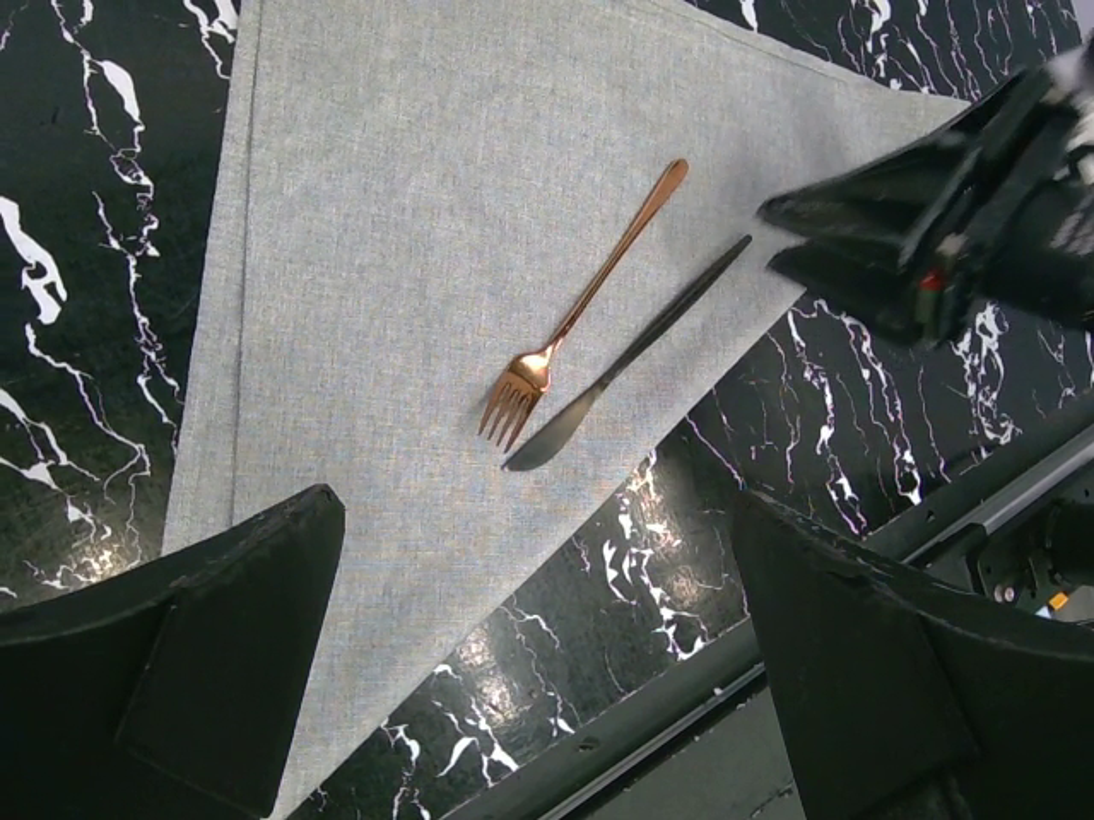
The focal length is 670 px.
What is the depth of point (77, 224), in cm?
27.3
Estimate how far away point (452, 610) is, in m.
0.32
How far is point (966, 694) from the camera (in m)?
0.07
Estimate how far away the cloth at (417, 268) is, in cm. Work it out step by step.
Actual size ≈ 26.6 cm
Edges: (231, 91), (628, 469)
Apparent size = √((628 - 231)² + (469 - 91)²) = 548 px
Depth = focal length · actual size / apparent size = 670 · 26.6 / 548 = 32.5 cm
